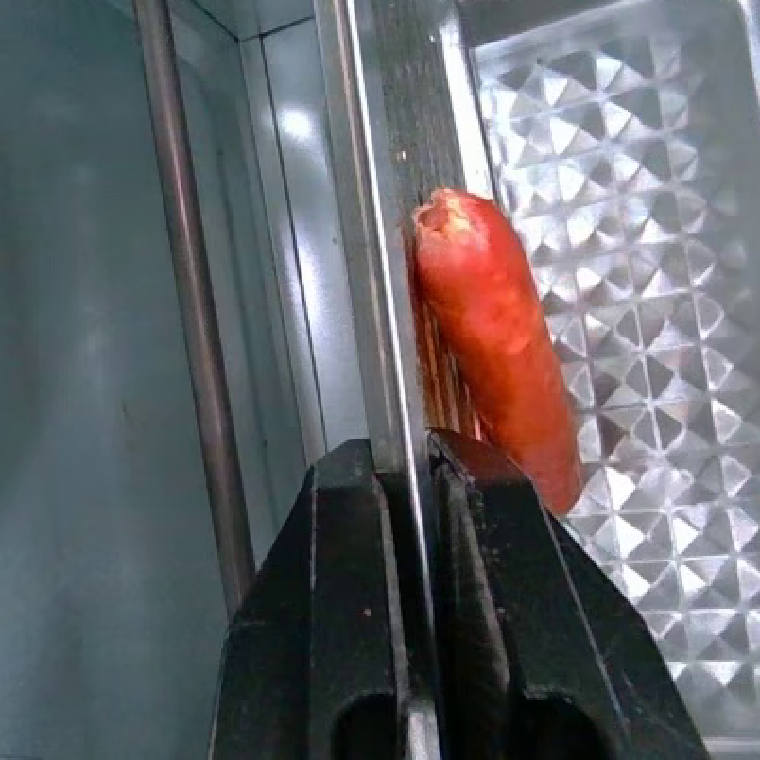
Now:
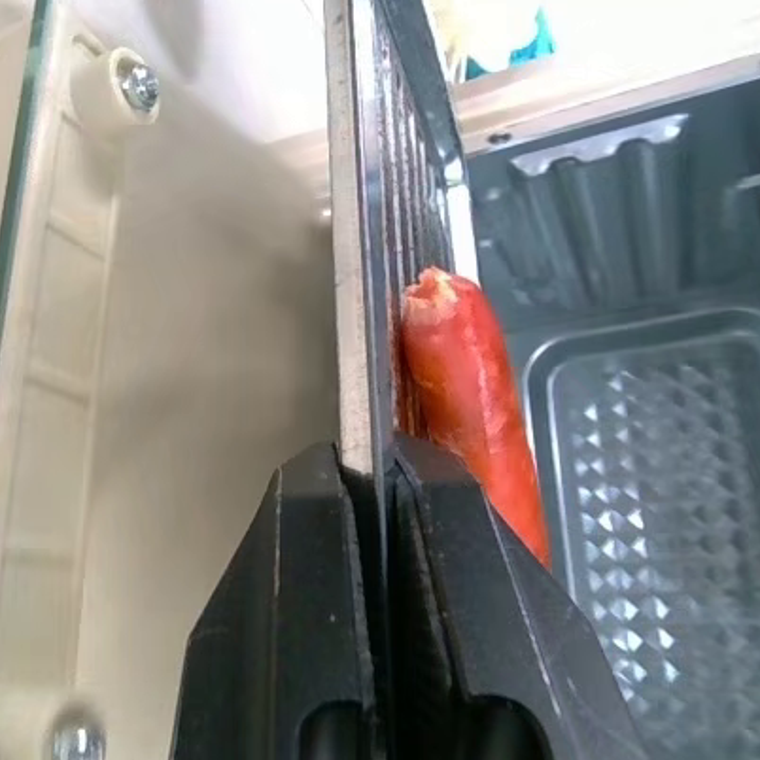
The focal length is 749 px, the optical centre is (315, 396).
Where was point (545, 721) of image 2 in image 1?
on the gripper
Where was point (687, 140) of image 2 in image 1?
out of view
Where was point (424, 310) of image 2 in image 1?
moved
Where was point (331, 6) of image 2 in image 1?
out of view
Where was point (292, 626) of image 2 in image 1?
on the gripper
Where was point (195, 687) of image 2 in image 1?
on the gripper
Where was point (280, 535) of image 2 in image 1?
on the gripper
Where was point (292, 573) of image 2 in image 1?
on the gripper
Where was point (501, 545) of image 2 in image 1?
on the gripper
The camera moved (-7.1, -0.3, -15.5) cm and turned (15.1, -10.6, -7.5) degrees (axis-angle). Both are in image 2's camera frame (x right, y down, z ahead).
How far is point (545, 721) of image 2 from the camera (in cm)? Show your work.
Match in image 1: it moves with the camera, so can't triangulate
Depth: about 5.6 cm
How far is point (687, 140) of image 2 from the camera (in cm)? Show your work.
Match in image 1: out of view, so can't triangulate
Depth: about 25.8 cm
